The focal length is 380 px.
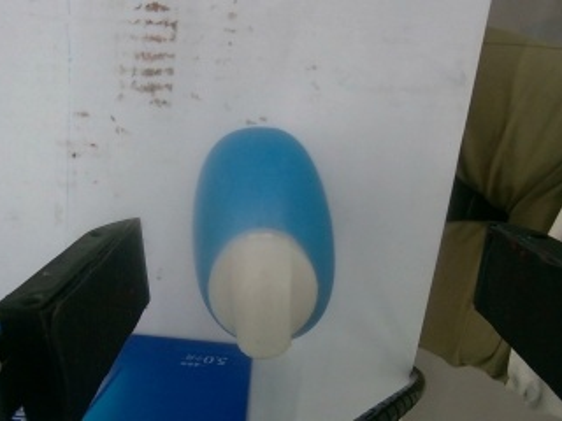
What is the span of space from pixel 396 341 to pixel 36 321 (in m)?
0.291

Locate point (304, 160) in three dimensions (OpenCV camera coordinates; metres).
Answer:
(0.017, -0.036, 0.272)

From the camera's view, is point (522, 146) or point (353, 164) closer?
point (353, 164)

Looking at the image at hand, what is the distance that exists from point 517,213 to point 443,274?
10.7cm

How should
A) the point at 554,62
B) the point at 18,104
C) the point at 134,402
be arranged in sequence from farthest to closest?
the point at 554,62 > the point at 18,104 > the point at 134,402

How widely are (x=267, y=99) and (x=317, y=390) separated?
23.1cm

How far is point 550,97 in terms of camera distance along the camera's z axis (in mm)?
368

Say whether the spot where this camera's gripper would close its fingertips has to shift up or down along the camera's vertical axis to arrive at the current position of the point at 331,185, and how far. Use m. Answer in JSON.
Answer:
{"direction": "up", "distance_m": 0.026}

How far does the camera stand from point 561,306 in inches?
2.84

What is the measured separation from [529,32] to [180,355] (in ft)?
3.772

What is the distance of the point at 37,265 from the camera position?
278 millimetres

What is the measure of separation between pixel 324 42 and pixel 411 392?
10.16 inches

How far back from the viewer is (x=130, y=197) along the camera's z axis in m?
0.273

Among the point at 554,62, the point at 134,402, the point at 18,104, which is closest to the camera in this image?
the point at 134,402

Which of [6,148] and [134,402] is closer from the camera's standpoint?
[134,402]

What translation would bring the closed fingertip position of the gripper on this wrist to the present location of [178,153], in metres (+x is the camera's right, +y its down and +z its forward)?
(-0.080, -0.048, 0.155)

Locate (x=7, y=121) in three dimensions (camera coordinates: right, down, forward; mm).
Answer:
(-190, -62, 259)

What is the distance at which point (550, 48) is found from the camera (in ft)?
1.240

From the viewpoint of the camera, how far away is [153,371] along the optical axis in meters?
0.258

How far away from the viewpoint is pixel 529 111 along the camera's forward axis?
37.8 centimetres

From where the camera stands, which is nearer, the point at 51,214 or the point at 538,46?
the point at 51,214

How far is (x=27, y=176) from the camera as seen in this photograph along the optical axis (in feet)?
0.874

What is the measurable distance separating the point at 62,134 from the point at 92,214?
60mm

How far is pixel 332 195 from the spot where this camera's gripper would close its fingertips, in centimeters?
17.1

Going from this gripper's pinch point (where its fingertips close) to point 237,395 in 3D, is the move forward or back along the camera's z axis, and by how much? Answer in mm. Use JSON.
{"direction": "forward", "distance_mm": 129}

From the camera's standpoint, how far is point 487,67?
38.7cm

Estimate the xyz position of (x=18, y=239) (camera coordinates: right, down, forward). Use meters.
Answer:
(-0.193, 0.021, 0.274)
